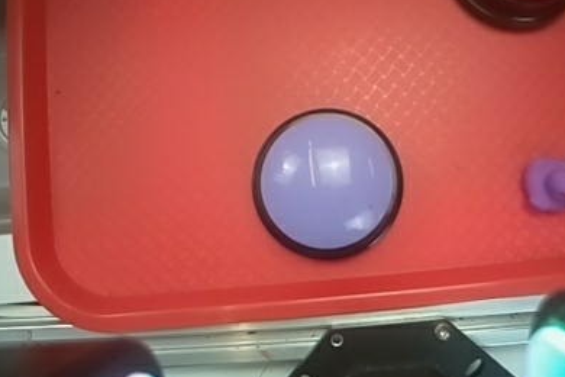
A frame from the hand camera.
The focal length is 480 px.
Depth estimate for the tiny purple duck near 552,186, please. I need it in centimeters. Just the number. 28.4
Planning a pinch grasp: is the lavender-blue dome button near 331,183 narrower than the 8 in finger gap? yes
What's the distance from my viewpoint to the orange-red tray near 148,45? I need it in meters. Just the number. 0.298
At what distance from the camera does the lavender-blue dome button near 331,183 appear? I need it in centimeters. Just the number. 26.3
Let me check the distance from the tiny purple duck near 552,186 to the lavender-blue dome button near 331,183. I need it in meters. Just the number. 0.133
